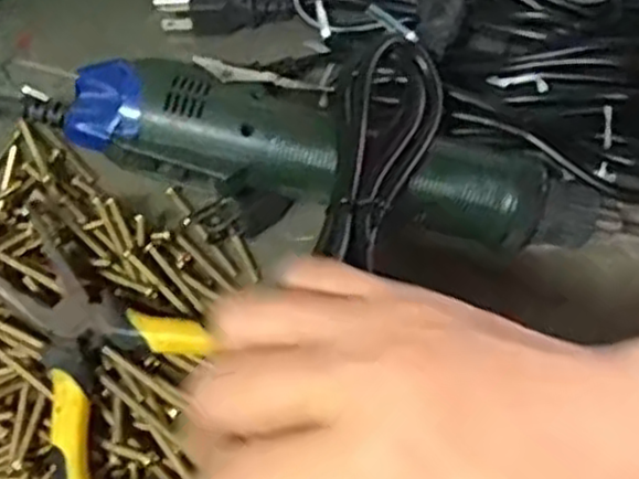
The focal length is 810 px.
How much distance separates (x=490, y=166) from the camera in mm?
332

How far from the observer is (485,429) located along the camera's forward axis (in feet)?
0.611

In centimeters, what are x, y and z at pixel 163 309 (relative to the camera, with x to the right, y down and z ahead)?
(-6.3, 2.9, 33.3)

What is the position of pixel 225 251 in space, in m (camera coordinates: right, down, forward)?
(-0.041, 0.005, 0.359)

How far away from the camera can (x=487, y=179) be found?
0.330 metres

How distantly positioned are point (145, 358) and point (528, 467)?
173 millimetres

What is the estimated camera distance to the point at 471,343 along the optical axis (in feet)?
0.666

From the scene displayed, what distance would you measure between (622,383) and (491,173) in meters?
0.139

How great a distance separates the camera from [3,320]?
321 mm

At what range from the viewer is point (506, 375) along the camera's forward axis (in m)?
0.200

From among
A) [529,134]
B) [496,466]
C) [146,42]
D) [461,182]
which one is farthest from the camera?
[146,42]

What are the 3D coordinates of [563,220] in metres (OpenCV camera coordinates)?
(0.104, -0.008, 0.339)

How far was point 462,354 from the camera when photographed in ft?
0.653

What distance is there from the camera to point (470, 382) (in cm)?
19.3

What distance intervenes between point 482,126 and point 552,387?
0.191 meters

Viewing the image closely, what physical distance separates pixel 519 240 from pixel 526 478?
0.162 m

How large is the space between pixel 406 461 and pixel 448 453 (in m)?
0.010

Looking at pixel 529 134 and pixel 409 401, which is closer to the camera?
pixel 409 401

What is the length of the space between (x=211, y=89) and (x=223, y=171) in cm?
3.4

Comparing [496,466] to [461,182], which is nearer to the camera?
[496,466]

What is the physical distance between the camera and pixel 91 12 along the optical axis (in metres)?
0.454

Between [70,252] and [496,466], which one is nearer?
[496,466]

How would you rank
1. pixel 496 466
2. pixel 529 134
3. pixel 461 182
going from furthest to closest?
pixel 529 134 → pixel 461 182 → pixel 496 466
